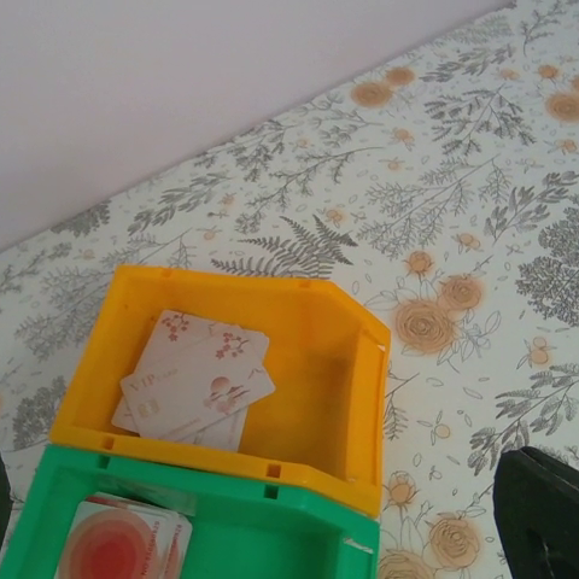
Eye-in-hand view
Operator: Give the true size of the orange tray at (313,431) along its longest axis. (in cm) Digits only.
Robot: 18.0
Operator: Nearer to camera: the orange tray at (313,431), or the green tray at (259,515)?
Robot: green tray
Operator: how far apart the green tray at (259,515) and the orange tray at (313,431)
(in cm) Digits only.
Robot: 7.9
